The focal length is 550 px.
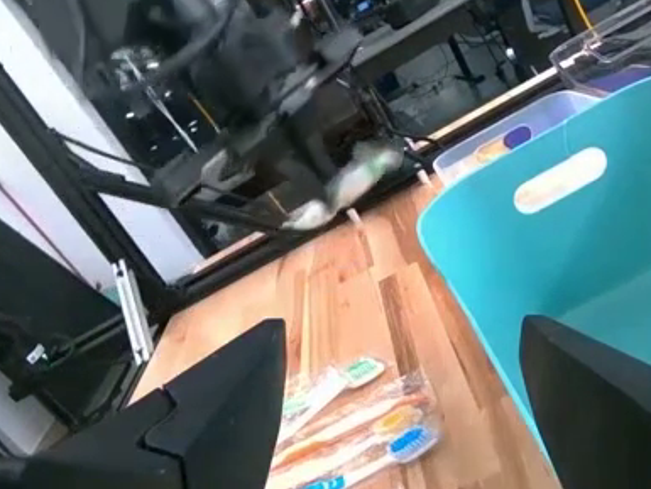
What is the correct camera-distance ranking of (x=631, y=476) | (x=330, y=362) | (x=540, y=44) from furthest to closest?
1. (x=540, y=44)
2. (x=330, y=362)
3. (x=631, y=476)

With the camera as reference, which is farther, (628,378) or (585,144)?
(585,144)

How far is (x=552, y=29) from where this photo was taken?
10.821 feet

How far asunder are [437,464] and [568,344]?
9.65 inches

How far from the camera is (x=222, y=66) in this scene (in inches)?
14.45

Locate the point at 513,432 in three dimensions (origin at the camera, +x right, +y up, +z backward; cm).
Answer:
(10.4, -10.3, -29.8)

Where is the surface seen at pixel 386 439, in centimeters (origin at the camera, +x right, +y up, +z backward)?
(3.8, -12.0, -33.9)

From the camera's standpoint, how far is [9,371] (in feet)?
2.789

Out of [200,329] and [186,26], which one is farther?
[200,329]

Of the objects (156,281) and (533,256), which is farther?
(156,281)

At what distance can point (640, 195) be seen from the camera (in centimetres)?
32.0

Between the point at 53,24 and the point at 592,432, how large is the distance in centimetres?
35.4

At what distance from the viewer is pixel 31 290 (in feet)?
9.474

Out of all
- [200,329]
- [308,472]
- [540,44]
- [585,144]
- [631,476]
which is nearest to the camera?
[631,476]

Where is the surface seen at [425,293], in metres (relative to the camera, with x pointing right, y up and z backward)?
(0.088, -0.043, -0.479)

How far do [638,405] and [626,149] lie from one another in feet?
0.962

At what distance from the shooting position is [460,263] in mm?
315

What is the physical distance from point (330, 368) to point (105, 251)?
44.0 centimetres

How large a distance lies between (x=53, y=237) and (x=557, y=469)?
153.27 inches

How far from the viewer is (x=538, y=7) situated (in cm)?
321.3

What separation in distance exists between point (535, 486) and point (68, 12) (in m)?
0.358

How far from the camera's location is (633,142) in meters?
0.312

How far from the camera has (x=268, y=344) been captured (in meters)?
0.092
